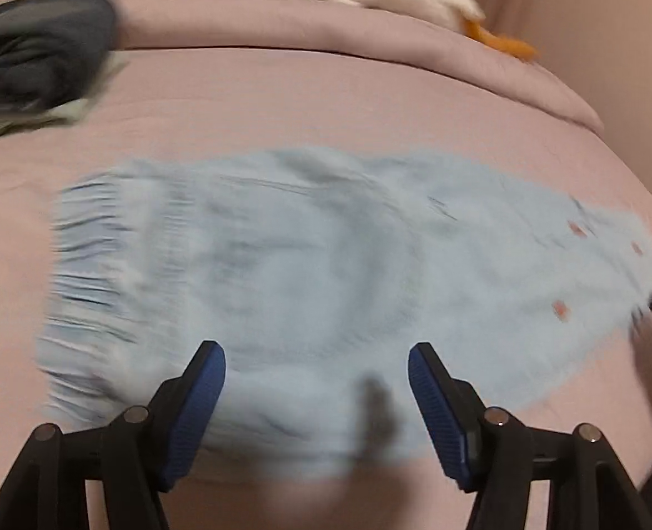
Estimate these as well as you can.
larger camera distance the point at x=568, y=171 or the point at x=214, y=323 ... point at x=568, y=171
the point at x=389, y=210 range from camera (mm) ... 209
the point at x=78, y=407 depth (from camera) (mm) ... 110
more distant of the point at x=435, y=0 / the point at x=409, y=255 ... point at x=435, y=0
